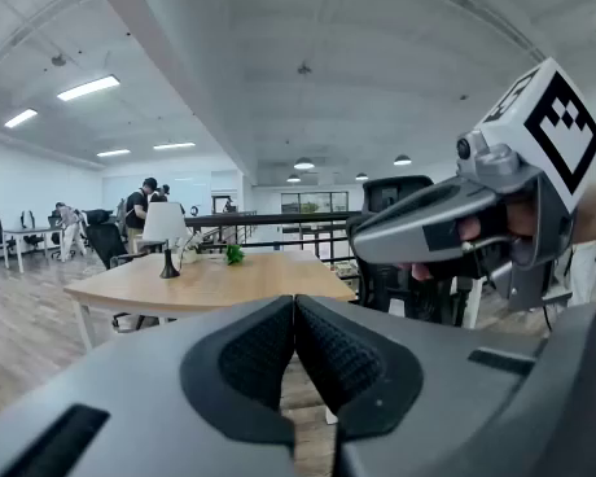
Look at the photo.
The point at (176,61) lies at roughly 94.1 cm from the camera.
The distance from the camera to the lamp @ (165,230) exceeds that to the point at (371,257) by 65.4 cm.
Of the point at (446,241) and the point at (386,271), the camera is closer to the point at (446,241).
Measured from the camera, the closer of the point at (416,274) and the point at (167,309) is the point at (416,274).
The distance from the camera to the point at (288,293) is 76.8 cm.
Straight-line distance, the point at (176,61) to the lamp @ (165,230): 129.5 cm.
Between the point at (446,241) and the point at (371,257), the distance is 5.8 cm.
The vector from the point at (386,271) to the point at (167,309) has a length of 97.1 cm.
